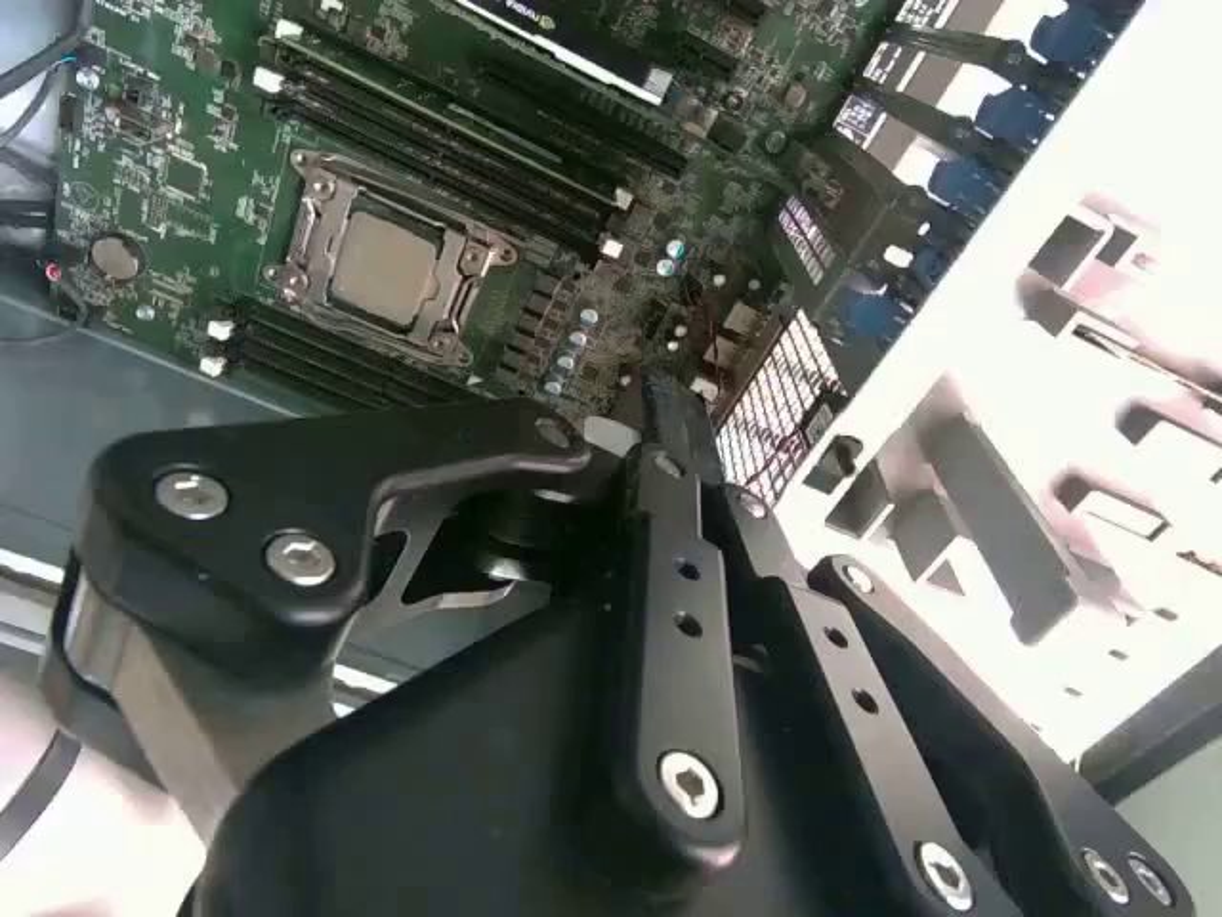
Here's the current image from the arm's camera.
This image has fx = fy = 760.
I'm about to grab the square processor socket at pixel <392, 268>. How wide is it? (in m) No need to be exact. 0.04 metres
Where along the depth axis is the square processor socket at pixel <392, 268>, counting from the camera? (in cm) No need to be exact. 34 centimetres
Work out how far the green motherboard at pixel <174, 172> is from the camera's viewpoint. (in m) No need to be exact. 0.32 metres
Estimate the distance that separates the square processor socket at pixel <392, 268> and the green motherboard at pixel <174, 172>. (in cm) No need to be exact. 10 centimetres
